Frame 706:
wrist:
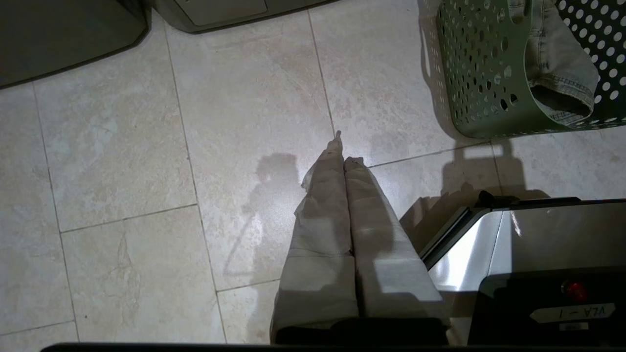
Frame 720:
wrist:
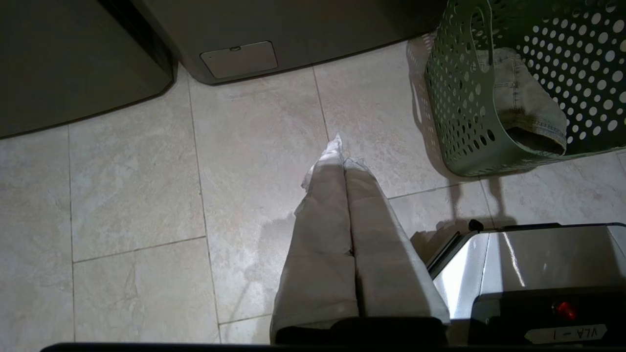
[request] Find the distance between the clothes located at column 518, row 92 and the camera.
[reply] About 65 cm
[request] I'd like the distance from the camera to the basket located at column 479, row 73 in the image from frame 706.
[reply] About 48 cm
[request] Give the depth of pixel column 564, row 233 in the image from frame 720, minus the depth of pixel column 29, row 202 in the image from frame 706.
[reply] -24 cm
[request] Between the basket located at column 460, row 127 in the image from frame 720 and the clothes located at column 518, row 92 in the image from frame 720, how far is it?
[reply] About 19 cm
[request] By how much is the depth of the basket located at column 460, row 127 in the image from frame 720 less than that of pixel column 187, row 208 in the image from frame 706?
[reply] 11 cm
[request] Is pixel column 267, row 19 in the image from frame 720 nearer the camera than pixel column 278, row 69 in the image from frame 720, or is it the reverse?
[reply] Pixel column 267, row 19 in the image from frame 720
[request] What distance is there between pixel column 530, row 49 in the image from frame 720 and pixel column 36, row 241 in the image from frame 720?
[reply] About 120 cm
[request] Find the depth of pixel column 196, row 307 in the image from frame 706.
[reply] About 67 cm
